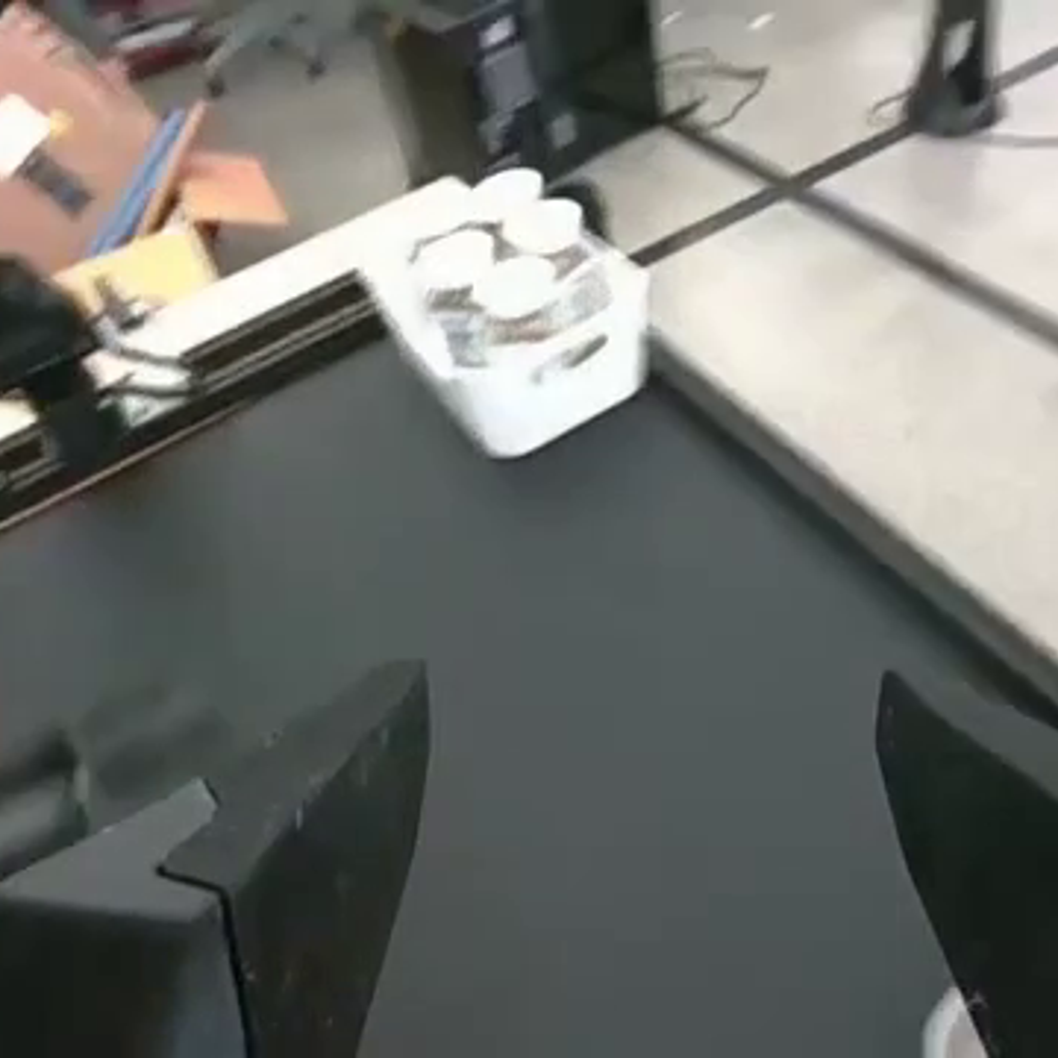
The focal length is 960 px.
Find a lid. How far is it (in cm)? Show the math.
Position in the image: (518, 289)
Edge pixels: (478, 301), (554, 276)
Size in the image = √((554 - 478)² + (301 - 276)²) = 80 px
Real size ≈ 5.0 cm
Distance from the camera = focal length · real size / size in the image = 960 · 5.0 / 80 = 60.0 cm
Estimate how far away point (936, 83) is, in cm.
240.9
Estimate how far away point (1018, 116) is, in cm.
240.9
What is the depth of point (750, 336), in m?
2.02
